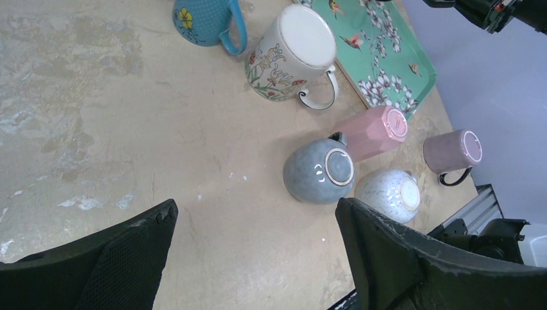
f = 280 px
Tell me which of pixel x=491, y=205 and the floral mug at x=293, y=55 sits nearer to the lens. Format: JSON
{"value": "floral mug at x=293, y=55"}
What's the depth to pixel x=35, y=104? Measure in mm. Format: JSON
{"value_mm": 301}
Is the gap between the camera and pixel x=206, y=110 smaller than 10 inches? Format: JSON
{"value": false}
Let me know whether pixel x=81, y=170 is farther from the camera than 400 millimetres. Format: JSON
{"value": false}
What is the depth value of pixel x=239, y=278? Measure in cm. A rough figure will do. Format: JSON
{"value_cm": 37}
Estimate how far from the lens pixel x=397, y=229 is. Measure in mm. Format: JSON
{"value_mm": 100}
